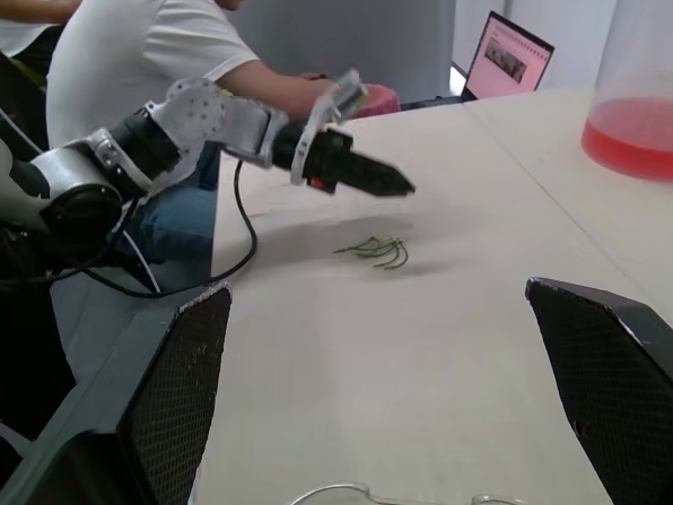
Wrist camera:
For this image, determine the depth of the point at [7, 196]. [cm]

I'd say 33.0cm.

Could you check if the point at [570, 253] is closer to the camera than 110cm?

Yep.

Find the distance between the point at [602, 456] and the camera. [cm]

Around 7.5cm.

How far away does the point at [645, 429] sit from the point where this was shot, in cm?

The depth is 6.5cm.

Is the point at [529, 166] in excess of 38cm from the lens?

Yep.

